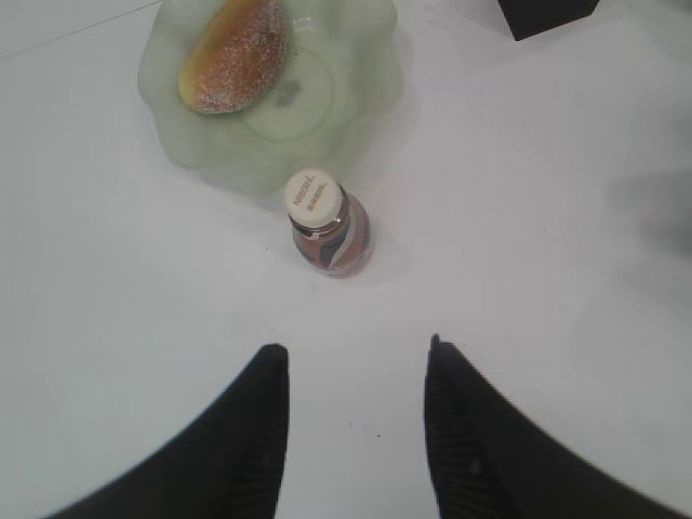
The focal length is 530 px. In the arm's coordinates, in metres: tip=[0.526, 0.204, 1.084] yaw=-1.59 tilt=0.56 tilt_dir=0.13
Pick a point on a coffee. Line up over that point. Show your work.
Coffee: at (325, 223)
Where the gripper would land: (385, 352)
Error right in the image ~ -0.029 m
Error up in the image ~ 0.074 m
Image right, in the arm's axes = (cos(yaw), sin(yaw)) = (cos(-1.59), sin(-1.59)) = (-0.019, -1.000)
Image up, in the arm's axes = (-sin(yaw), cos(yaw)) = (1.000, -0.019)
Move = error right * image right + error up * image up = -0.029 * (-0.019, -1.000) + 0.074 * (1.000, -0.019) = (0.075, 0.028) m
Target = tip + move = (0.526, 0.204) + (0.075, 0.028) = (0.601, 0.232) m
Length of the move = sqrt(0.075**2 + 0.028**2) = 0.080 m
Already lined up (within 0.02 m)? 0.080 >= 0.02, so no
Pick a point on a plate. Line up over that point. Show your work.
Plate: at (357, 98)
Where the gripper would land: (385, 352)
Error right in the image ~ -0.023 m
Error up in the image ~ 0.220 m
Image right, in the arm's axes = (cos(yaw), sin(yaw)) = (cos(-1.59), sin(-1.59)) = (-0.019, -1.000)
Image up, in the arm's axes = (-sin(yaw), cos(yaw)) = (1.000, -0.019)
Move = error right * image right + error up * image up = -0.023 * (-0.019, -1.000) + 0.220 * (1.000, -0.019) = (0.220, 0.019) m
Target = tip + move = (0.526, 0.204) + (0.220, 0.019) = (0.746, 0.223) m
Length of the move = sqrt(0.220**2 + 0.019**2) = 0.221 m
Already lined up (within 0.02 m)? 0.221 >= 0.02, so no
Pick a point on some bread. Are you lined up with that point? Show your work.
Bread: at (234, 53)
Where the gripper would land: (385, 352)
Error right in the image ~ -0.119 m
Error up in the image ~ 0.235 m
Image right, in the arm's axes = (cos(yaw), sin(yaw)) = (cos(-1.59), sin(-1.59)) = (-0.019, -1.000)
Image up, in the arm's axes = (-sin(yaw), cos(yaw)) = (1.000, -0.019)
Move = error right * image right + error up * image up = -0.119 * (-0.019, -1.000) + 0.235 * (1.000, -0.019) = (0.237, 0.115) m
Target = tip + move = (0.526, 0.204) + (0.237, 0.115) = (0.763, 0.319) m
Length of the move = sqrt(0.237**2 + 0.115**2) = 0.263 m
Lined up (within 0.02 m)? 0.263 >= 0.02, so no
